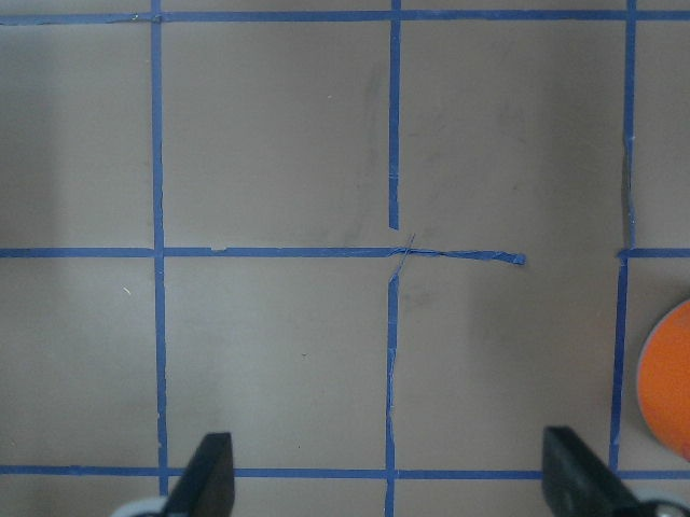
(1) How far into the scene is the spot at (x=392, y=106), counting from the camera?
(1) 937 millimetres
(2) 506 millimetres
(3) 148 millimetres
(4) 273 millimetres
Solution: 2
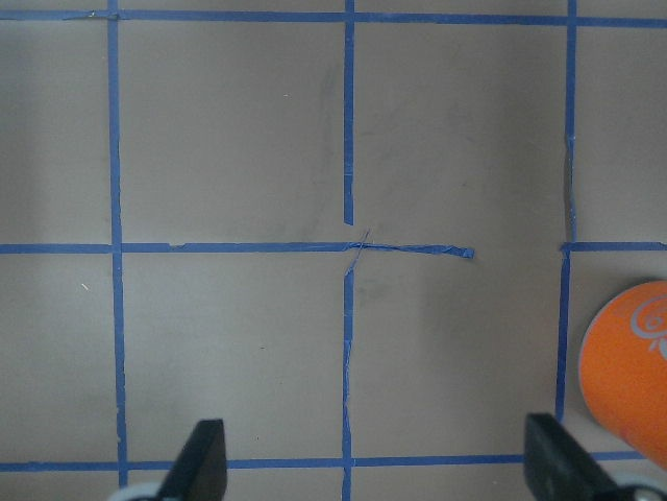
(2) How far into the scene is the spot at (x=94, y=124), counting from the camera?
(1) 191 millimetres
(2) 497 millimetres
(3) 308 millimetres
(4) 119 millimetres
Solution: 2
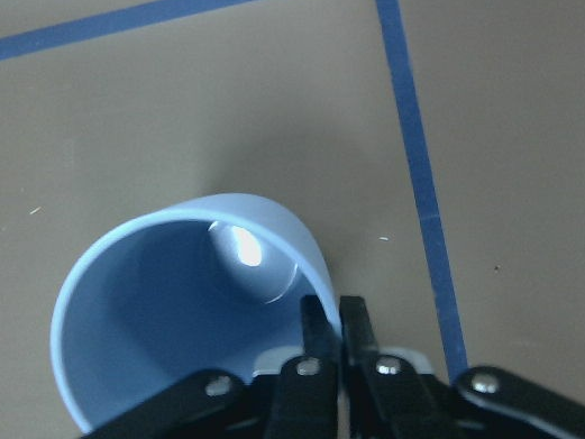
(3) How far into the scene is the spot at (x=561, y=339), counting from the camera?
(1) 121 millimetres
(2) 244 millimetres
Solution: 2
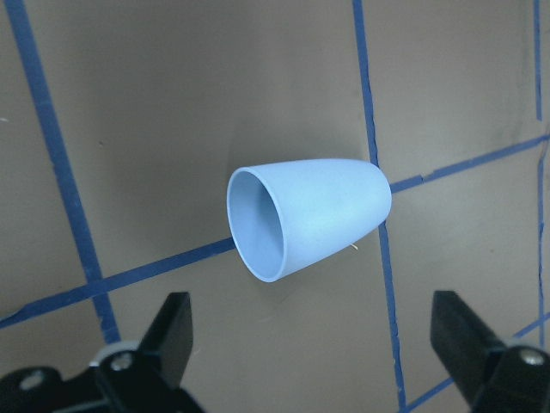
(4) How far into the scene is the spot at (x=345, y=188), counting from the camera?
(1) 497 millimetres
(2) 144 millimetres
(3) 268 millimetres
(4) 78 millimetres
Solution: 3
